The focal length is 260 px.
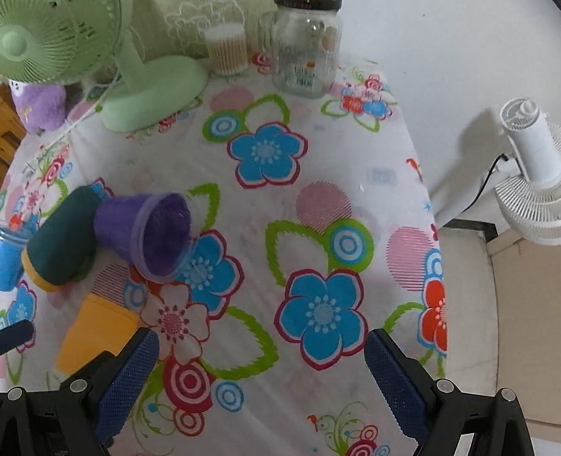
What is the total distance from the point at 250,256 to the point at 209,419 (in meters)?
0.153

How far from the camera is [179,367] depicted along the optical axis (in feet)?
0.624

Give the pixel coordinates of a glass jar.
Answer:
(305, 51)

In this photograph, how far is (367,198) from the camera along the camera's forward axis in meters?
0.256

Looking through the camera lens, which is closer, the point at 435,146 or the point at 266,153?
the point at 266,153

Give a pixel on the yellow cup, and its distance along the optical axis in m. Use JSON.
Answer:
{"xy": [95, 332], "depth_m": 0.154}

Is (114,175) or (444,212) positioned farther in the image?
(444,212)

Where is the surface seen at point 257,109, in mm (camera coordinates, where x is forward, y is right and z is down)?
(307, -27, -154)

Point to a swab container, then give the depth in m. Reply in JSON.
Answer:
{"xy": [227, 48], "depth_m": 0.298}

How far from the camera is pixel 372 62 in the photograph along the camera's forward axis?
0.369m

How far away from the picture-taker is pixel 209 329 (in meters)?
0.205

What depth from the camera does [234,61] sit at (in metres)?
0.324

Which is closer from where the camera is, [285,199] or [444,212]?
[285,199]

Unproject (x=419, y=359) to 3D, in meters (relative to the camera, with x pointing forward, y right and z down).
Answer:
(0.192, 0.133, 0.117)

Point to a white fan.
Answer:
(545, 172)

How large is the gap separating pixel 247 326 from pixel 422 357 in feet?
0.549

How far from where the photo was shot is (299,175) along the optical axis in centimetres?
26.5

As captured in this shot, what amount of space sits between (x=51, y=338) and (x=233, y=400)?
0.757 ft

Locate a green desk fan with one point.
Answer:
(53, 46)

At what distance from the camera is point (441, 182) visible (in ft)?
2.344

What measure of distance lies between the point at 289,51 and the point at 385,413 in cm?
38.9

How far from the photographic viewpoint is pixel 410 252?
0.234 meters
